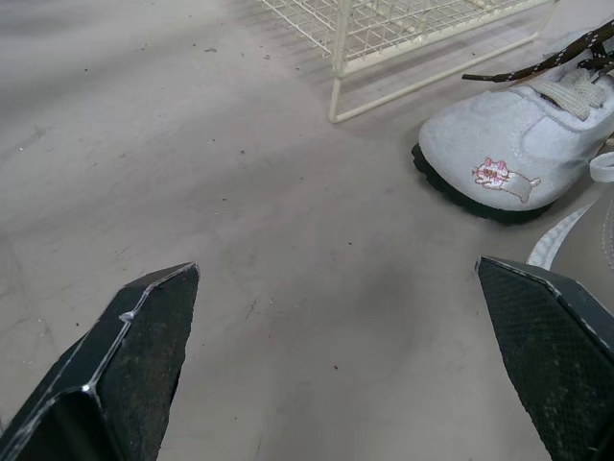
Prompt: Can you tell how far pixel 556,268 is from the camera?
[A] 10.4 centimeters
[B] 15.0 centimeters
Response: B

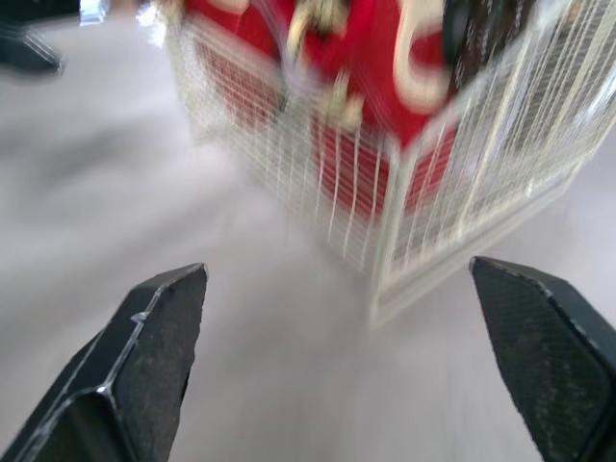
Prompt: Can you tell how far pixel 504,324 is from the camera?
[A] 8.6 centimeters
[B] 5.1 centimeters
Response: A

